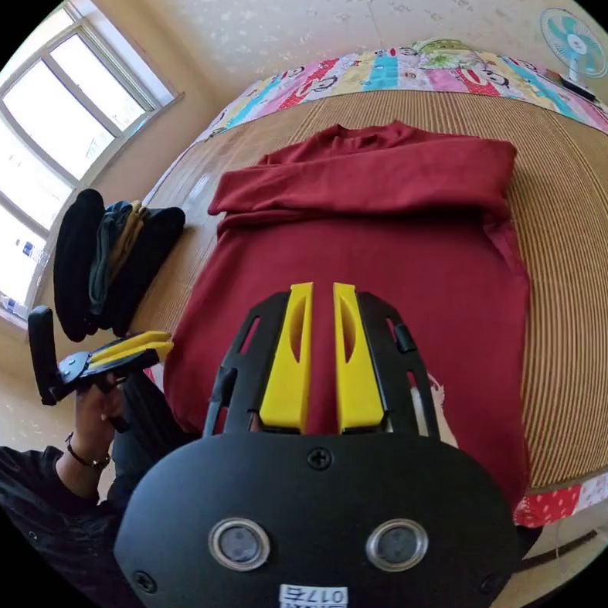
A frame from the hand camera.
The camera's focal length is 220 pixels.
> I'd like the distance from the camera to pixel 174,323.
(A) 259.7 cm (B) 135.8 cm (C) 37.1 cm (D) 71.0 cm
C
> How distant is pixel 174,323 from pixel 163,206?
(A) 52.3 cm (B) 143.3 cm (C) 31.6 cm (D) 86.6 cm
A
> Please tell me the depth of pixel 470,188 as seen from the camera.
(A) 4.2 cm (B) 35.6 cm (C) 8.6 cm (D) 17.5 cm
D
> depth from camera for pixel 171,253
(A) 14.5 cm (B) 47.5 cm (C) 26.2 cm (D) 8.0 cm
B
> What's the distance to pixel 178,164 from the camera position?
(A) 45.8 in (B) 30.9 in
B
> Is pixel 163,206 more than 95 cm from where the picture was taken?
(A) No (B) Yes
A
